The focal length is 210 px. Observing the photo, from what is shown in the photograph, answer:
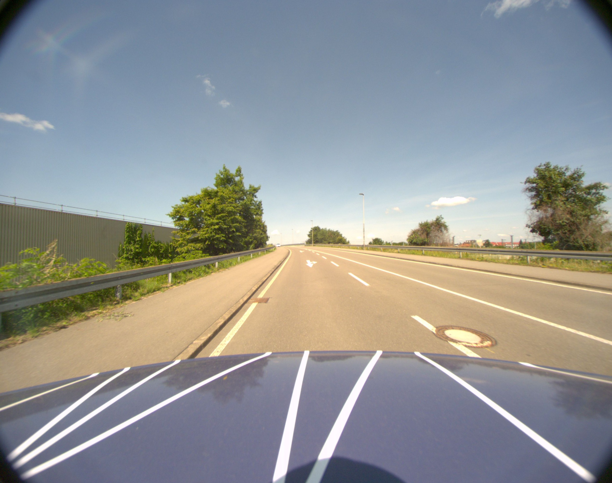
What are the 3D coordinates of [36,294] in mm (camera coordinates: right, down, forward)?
(-4694, 879, 3720)

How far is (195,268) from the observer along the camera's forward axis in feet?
28.2

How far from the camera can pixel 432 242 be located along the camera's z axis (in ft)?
74.6

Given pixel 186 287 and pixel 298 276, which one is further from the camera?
pixel 298 276

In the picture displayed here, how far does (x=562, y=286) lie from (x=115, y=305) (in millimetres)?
12203

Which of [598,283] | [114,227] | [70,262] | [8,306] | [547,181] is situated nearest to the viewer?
[8,306]

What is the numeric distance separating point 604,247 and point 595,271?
3.65 meters

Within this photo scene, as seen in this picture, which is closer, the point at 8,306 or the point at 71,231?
the point at 8,306

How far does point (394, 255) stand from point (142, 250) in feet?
107

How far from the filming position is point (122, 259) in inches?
1055

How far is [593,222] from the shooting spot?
1042 centimetres

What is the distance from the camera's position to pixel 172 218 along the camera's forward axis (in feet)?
60.1

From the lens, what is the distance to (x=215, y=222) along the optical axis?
1659 cm

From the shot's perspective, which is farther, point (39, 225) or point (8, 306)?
point (39, 225)

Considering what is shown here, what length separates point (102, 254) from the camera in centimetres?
2469

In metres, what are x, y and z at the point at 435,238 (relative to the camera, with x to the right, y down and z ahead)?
(13.69, -0.57, 22.84)

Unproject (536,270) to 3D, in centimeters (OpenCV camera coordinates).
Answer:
(982, 116, 922)

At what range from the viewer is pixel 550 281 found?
23.1ft

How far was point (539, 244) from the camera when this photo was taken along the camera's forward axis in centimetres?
1243

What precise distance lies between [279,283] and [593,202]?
14990 mm

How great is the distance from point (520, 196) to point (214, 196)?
2158cm

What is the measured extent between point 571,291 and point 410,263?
8.12 m

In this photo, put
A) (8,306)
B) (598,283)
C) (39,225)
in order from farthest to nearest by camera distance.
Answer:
(39,225), (598,283), (8,306)
